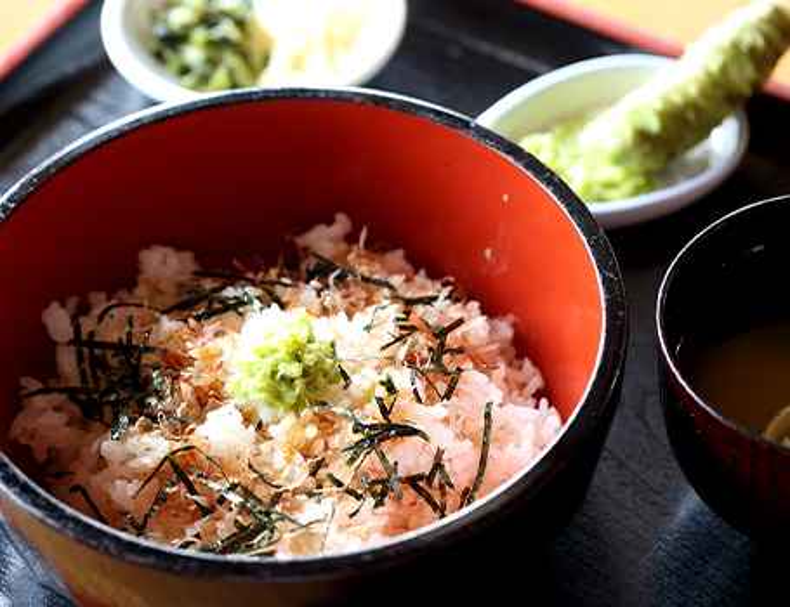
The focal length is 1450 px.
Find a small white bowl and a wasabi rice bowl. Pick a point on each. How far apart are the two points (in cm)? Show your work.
Small white bowl: pixel (603, 92), depth ≈ 48.2 cm
Wasabi rice bowl: pixel (282, 403), depth ≈ 34.2 cm
Difference in the image plane ≈ 13.4 cm
Depth difference = 48.2 − 34.2 = 14.0 cm
Straight-line distance = √(difference in the image plane² + depth difference²) = √(13.4² + 14.0²) = 19.4 cm
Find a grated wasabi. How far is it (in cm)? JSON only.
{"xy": [283, 361], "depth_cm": 34.1}
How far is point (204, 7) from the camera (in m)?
0.508
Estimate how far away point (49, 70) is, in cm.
47.5
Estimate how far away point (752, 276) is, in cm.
36.8
